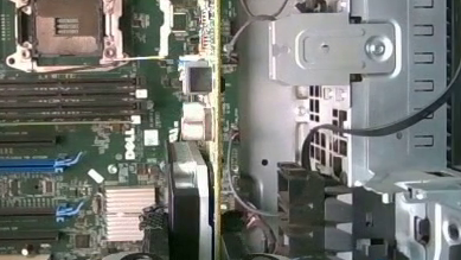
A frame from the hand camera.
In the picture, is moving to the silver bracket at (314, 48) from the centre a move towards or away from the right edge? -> towards
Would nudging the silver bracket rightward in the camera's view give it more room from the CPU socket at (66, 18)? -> yes
